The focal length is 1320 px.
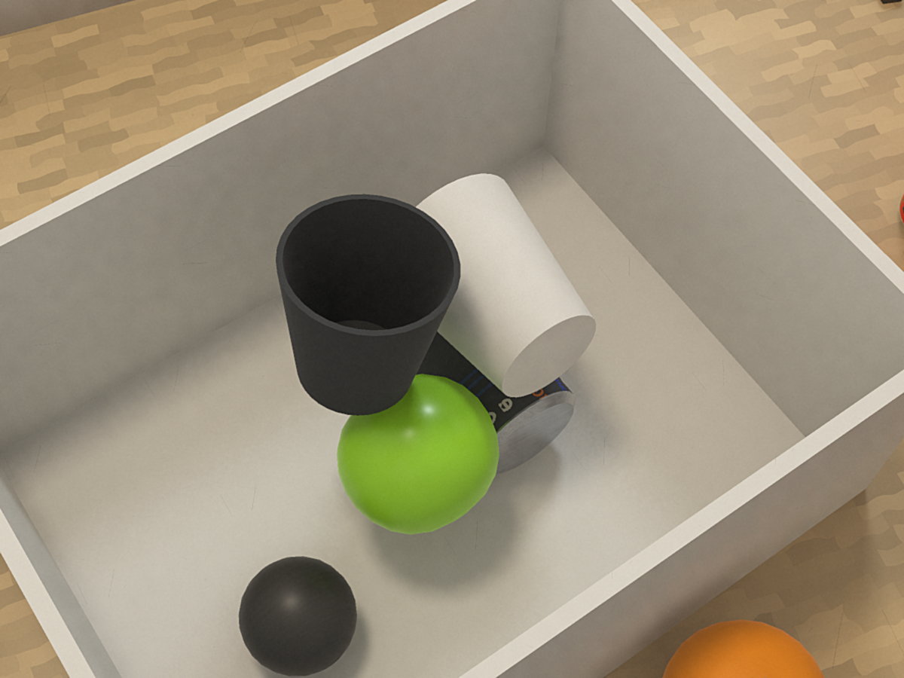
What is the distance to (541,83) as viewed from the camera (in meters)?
0.79

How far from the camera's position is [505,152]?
82.4cm

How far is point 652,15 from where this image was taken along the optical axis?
2.970 feet

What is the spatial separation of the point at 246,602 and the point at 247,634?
1.6cm

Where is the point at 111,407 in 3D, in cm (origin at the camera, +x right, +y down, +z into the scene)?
(-19.5, 3.9, 75.3)

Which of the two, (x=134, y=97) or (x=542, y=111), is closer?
(x=542, y=111)

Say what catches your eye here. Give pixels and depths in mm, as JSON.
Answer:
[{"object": "cup", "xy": [507, 289], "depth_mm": 630}]

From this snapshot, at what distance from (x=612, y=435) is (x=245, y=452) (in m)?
0.21

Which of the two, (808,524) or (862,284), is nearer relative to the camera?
(862,284)

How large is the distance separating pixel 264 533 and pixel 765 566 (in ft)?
0.89

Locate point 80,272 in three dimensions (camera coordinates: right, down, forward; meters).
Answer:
(-0.186, -0.033, 0.659)

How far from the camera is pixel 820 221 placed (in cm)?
62.7

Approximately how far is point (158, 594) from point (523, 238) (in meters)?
0.27

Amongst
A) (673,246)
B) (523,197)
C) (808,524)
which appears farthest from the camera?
(523,197)

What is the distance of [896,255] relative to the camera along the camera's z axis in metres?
0.81

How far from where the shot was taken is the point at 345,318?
0.66m

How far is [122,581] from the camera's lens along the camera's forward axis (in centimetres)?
70.4

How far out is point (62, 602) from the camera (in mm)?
582
